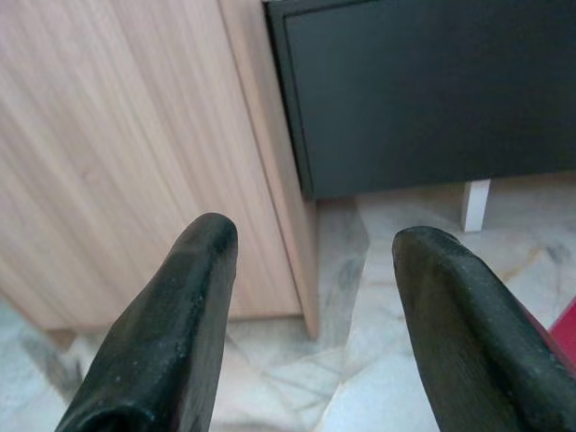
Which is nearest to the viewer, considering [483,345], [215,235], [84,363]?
[483,345]

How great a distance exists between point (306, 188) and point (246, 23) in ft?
1.104

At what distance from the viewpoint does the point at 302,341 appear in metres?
0.750

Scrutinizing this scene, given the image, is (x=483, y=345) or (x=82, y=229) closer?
(x=483, y=345)

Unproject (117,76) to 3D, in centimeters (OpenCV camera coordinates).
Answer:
(-19.3, -15.8, 42.5)

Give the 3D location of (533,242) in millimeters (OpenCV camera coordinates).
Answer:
(548, 58, 839)

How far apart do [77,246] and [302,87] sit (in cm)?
44.0

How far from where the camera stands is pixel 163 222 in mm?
565

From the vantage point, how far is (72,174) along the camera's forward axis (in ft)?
1.696

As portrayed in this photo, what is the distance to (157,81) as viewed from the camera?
42.7cm

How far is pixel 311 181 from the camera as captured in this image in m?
0.703

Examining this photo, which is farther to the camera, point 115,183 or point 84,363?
point 84,363

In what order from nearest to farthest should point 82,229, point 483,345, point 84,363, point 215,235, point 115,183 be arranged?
1. point 483,345
2. point 215,235
3. point 115,183
4. point 82,229
5. point 84,363

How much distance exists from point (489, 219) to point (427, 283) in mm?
948

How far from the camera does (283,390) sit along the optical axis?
67.9 cm

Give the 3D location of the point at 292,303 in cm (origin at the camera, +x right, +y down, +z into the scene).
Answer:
(0.8, 15.6, 67.7)

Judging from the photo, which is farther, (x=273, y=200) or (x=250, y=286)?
(x=250, y=286)

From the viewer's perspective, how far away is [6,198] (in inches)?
21.73

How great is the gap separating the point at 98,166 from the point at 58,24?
0.175 m

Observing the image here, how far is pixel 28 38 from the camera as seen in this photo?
1.328 feet

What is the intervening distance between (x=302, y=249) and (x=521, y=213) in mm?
601

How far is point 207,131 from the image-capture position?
46.4 cm

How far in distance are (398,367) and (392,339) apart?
0.186 ft
